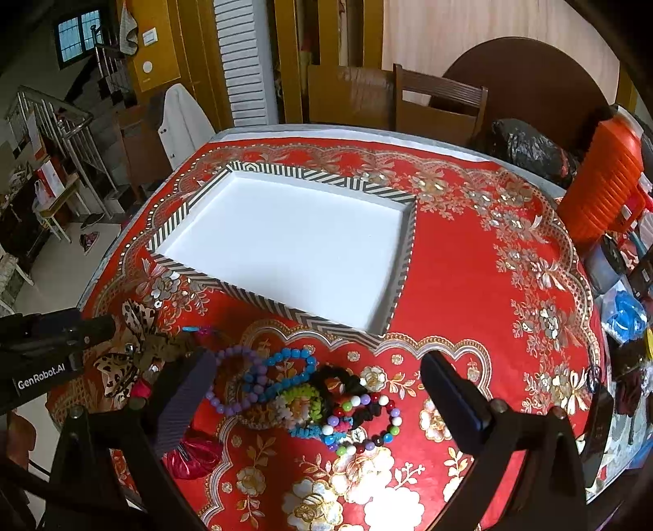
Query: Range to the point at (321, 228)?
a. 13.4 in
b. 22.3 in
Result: a
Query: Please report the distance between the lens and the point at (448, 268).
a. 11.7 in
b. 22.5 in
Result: a
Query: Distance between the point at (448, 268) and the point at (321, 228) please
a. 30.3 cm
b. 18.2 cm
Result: b
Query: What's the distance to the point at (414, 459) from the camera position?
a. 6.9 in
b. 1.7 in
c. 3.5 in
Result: a
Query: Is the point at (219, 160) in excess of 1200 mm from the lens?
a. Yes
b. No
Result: b
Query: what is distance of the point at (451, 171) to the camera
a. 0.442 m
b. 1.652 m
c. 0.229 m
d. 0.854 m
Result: a
